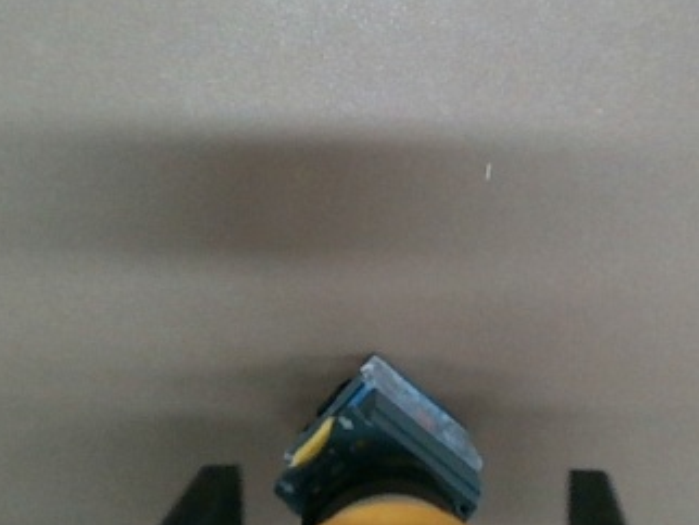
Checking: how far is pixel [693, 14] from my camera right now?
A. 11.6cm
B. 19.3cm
B. 19.3cm
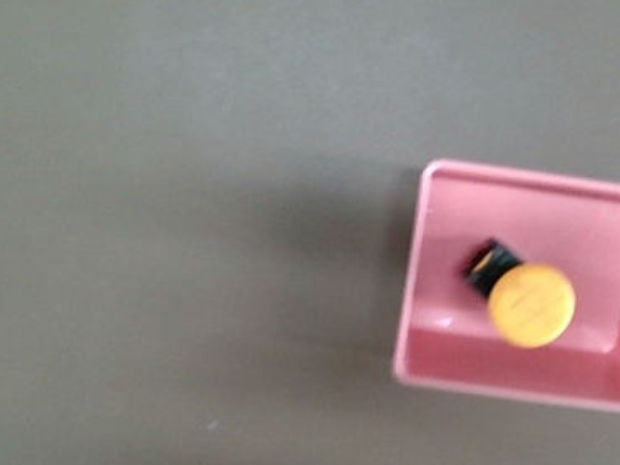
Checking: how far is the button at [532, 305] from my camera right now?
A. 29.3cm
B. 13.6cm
A. 29.3cm
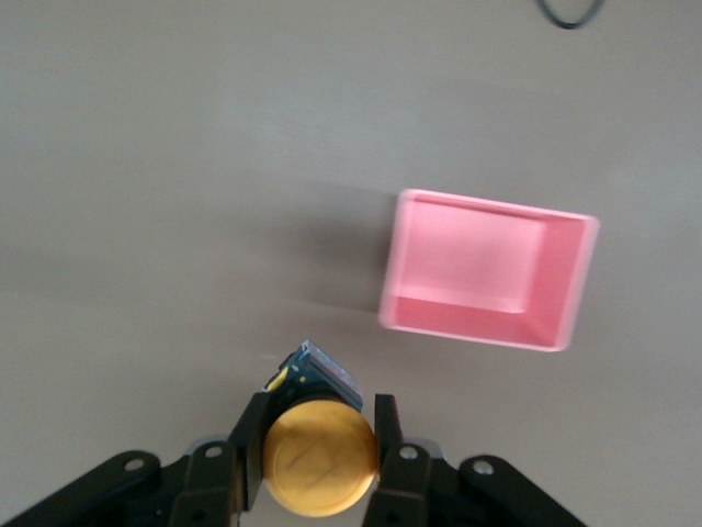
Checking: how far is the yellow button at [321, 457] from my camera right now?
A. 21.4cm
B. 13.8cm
B. 13.8cm
